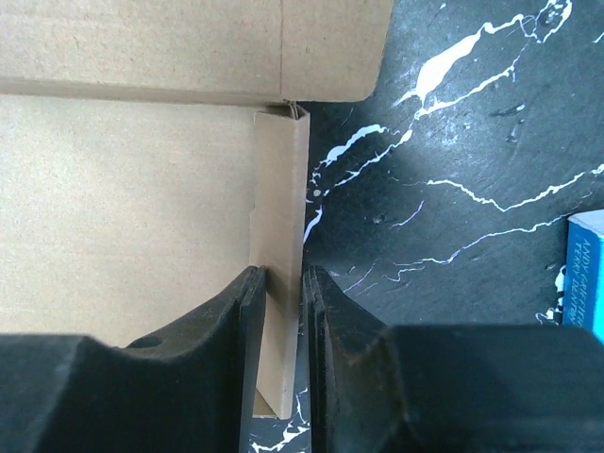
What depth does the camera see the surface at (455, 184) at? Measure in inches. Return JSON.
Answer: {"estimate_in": 5.7}
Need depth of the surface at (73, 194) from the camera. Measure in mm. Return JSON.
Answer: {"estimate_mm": 152}
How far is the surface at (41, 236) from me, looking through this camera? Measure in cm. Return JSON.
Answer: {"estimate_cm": 16.0}
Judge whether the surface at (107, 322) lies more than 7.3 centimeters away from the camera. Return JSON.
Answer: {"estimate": true}
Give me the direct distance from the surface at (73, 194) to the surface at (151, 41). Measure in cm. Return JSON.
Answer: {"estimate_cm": 8.3}
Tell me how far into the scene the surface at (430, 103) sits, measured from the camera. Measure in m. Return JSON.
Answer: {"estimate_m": 0.134}
